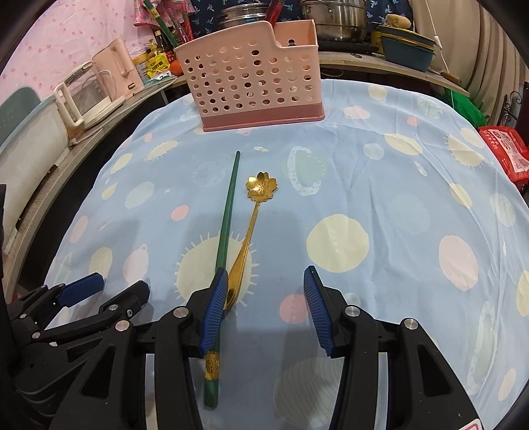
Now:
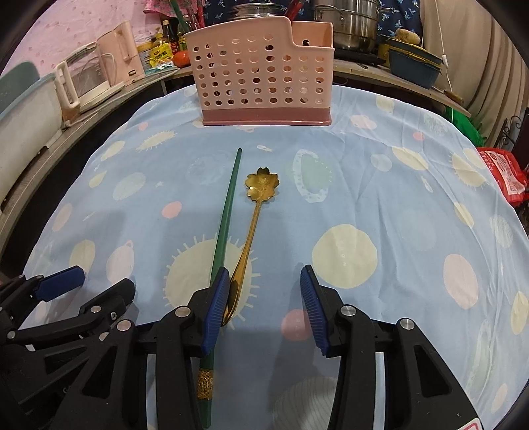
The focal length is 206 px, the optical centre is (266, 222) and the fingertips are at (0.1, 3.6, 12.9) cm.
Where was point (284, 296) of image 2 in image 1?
[281, 282]
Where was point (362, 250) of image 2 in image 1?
[354, 237]
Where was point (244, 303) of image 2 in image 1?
[245, 290]
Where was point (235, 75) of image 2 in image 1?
[227, 82]
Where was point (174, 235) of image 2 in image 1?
[182, 235]
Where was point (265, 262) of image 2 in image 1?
[263, 253]
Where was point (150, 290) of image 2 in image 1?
[163, 285]
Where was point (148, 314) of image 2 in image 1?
[162, 308]
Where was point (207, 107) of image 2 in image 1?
[205, 114]
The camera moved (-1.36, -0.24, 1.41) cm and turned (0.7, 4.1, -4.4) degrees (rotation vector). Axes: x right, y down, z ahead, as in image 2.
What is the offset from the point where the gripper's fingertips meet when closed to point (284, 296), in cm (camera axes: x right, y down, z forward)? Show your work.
In image 1: (281, 282)
Lens distortion: small
Corrected for the turn = (281, 282) rotated by (-0.7, -4.1, 4.4) degrees = (262, 285)
Disparity in x = 262 - 284 = -22 px
Pixels from centre = 262 - 266 = -4 px
Depth = (focal length · move right - pixels from centre · move ahead) / disparity = (206 · (-1.36) - (-4) · 1.41) / (-22) = (-280.16 - (-5.64)) / (-22) = -274.52 / (-22) = 12.5 cm
Right of the camera ≈ 1.2 cm
Down from the camera ≈ 4.7 cm
Offset = (right, down, depth) - fingertips = (1.2, 4.7, 12.5) - (0.1, 3.6, 12.9) = (1.1, 1.1, -0.4) cm
Between the fingers? yes
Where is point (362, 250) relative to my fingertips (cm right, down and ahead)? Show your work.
In image 1: (354, 237)
Lens distortion: too large to triangulate
Depth by eye ≈ 13.1 cm
Right of the camera ≈ 6.7 cm
Down from the camera ≈ 1.9 cm
Offset = (right, down, depth) - fingertips = (6.7, 1.9, 13.1) - (0.1, 3.6, 12.9) = (6.6, -1.7, 0.2) cm
Between the fingers? no
